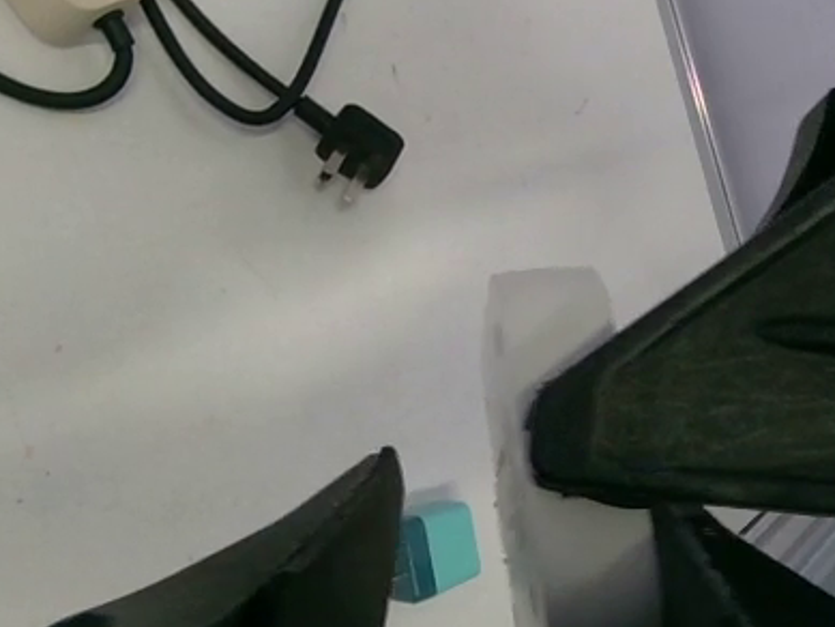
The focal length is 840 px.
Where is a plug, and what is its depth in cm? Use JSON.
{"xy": [357, 151], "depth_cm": 40.0}
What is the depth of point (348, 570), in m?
0.114
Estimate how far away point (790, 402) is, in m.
0.112
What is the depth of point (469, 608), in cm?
46.0
